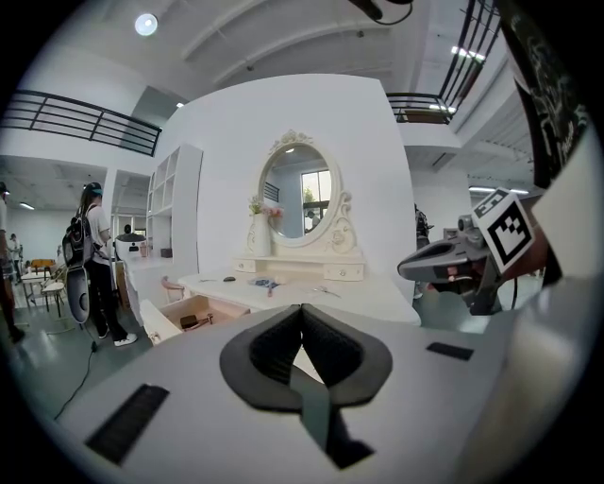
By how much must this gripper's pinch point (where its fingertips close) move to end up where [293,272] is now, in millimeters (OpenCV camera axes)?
(-49, 131, 652)

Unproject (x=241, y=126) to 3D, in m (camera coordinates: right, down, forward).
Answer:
(-0.510, -0.969, 0.983)

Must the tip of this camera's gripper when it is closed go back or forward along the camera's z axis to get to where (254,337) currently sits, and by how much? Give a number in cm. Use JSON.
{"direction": "back", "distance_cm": 4.9}

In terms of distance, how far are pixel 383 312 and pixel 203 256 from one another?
1.415 m

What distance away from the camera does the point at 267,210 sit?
775 millimetres

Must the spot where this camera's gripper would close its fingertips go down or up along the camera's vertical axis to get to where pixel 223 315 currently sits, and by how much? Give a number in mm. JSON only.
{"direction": "down", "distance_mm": 273}

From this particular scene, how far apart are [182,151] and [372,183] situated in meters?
1.612

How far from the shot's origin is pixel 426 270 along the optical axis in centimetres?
14.8

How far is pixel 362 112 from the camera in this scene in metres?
0.643

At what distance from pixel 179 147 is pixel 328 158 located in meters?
1.398

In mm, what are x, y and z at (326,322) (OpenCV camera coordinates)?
(16, 52, 80)

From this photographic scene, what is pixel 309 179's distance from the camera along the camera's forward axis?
79.8 cm

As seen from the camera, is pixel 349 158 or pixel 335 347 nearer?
pixel 335 347

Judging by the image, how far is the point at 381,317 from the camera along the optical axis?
0.925 feet

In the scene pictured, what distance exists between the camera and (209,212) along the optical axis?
112.4 cm

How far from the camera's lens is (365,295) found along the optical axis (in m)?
0.418

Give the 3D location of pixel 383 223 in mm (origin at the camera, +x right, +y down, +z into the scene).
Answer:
(413, -76, 647)

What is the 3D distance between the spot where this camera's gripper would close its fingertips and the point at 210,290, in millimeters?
539

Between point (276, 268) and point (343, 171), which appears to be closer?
point (343, 171)

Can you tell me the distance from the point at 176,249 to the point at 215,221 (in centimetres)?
44.1

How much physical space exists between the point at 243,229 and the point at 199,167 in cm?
93.8

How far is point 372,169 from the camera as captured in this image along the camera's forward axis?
2.147ft

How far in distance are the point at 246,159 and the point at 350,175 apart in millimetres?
760

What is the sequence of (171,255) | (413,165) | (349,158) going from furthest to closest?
(413,165) → (171,255) → (349,158)

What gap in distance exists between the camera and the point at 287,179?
2.782 ft

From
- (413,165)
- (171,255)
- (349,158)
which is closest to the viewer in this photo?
(349,158)

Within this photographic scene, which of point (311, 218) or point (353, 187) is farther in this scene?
point (311, 218)
